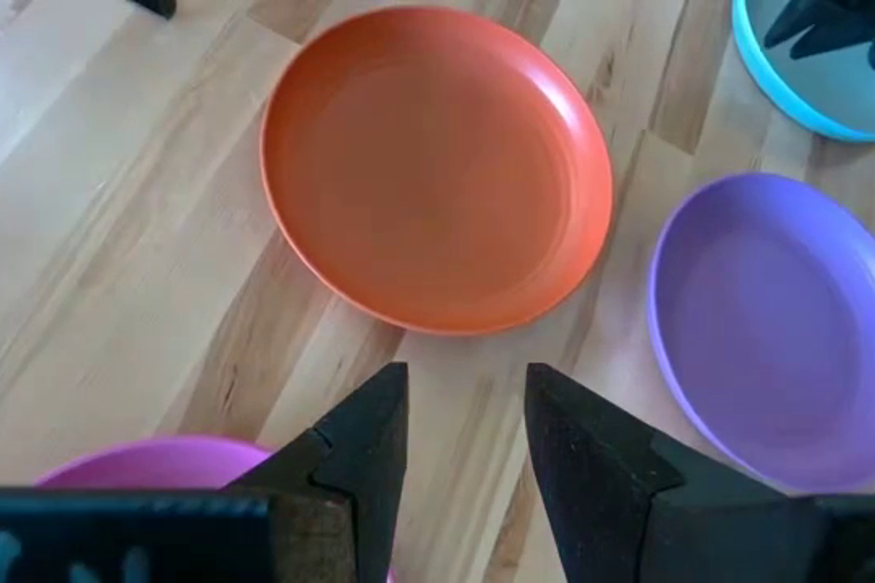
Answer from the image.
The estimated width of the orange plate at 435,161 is 19.8 cm.
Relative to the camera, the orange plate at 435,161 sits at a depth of 31.3 cm.
